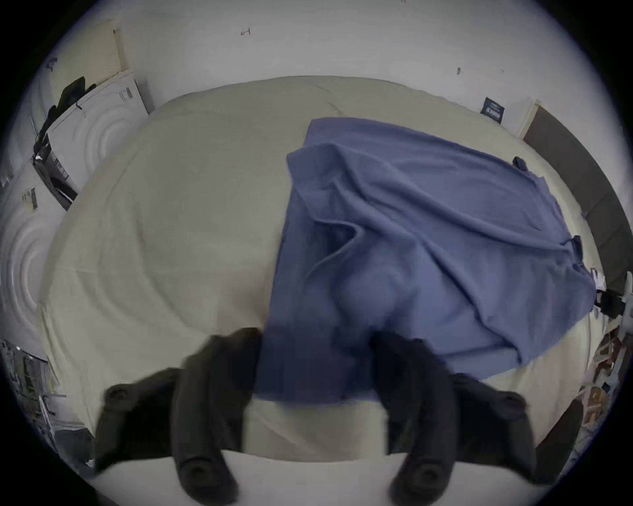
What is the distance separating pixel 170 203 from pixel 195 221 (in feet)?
0.18

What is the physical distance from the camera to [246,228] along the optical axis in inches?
5.61

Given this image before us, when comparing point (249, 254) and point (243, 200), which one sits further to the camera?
point (243, 200)

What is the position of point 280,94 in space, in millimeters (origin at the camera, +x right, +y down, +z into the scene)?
(-83, -369, 325)

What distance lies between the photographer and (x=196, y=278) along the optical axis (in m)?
0.12

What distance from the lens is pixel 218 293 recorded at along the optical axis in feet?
0.40

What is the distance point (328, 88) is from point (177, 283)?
522mm

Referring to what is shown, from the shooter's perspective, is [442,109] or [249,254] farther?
[442,109]

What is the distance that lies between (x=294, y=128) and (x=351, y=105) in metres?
0.16

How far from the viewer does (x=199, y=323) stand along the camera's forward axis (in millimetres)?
110

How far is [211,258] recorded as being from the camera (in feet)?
0.43

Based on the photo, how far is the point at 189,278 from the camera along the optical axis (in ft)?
0.41

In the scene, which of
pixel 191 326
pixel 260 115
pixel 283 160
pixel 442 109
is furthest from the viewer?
pixel 442 109

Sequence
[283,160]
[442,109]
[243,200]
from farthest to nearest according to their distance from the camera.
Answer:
1. [442,109]
2. [283,160]
3. [243,200]

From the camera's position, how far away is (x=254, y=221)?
0.15 meters

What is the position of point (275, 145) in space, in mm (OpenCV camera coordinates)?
(-49, -130, 197)

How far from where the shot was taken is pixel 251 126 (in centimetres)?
22.9

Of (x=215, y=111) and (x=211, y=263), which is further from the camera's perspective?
(x=215, y=111)

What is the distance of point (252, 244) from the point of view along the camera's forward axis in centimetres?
13.7

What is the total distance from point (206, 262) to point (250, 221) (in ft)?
0.16

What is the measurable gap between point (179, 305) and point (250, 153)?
0.18 meters

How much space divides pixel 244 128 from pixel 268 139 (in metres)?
0.07

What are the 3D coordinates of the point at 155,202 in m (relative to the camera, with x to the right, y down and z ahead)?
(-0.191, -0.060, 0.161)
